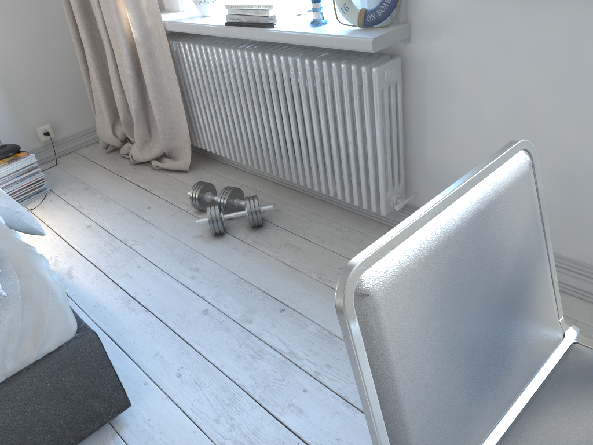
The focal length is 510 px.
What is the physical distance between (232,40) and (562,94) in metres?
1.38

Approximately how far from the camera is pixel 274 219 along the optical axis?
7.17 ft

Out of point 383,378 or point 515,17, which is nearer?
point 383,378

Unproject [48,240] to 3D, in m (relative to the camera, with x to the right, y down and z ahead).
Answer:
(-1.11, 0.04, 2.31)

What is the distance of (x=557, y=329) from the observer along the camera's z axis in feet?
2.75

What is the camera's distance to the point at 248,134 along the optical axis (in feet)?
7.48

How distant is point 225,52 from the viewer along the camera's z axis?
2119 mm

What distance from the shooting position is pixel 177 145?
2.70 meters

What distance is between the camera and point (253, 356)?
154 centimetres

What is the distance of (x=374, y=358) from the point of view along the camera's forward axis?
568mm

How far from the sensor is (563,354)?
84cm

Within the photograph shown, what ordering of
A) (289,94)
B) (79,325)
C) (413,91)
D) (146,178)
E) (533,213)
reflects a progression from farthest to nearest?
(146,178), (289,94), (413,91), (79,325), (533,213)

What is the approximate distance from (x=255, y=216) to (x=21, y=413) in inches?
44.3

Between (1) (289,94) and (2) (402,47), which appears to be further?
(1) (289,94)

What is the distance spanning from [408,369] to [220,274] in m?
1.37

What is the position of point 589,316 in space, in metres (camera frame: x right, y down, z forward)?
(0.85, 0.24, 1.48)

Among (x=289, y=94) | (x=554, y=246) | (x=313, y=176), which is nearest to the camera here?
(x=554, y=246)

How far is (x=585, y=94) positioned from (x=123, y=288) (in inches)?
63.7

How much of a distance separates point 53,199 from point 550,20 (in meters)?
2.37

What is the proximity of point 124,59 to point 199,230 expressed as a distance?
3.07ft

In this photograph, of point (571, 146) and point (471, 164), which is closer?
point (571, 146)

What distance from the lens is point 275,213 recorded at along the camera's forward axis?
2224 millimetres

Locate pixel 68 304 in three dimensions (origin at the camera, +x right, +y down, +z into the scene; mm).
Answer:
(-561, 179, 1265)
